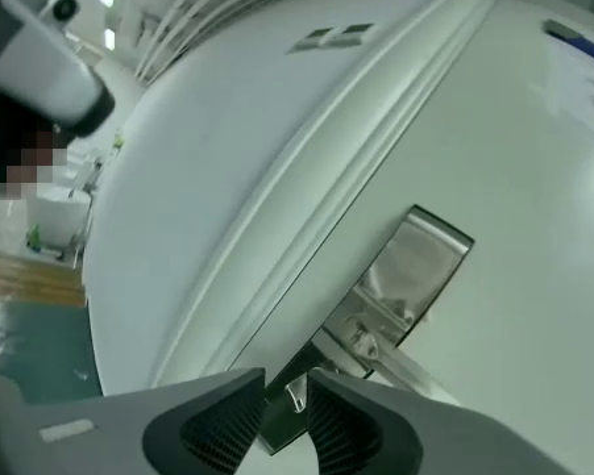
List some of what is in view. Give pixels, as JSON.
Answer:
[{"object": "key", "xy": [295, 395]}]

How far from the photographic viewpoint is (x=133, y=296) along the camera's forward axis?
406mm

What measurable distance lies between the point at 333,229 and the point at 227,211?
0.184 meters

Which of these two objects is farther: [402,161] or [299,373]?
[402,161]

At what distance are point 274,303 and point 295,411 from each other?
0.409ft

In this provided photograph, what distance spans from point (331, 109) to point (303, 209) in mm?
143

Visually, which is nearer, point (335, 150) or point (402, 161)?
point (402, 161)

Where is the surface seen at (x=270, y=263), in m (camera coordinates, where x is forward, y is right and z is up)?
(0.234, -0.031, -0.031)

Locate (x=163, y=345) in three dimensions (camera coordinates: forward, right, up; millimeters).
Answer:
(290, -250, -194)

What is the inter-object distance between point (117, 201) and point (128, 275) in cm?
60.2

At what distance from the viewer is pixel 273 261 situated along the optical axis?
234mm

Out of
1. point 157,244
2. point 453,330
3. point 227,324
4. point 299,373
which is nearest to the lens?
point 453,330

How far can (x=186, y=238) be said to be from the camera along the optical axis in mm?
359

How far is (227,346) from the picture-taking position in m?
0.229

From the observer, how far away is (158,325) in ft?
1.052

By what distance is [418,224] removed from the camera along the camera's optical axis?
0.174 metres

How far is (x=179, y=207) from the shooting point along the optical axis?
41.6cm

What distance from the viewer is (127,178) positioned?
0.824 metres
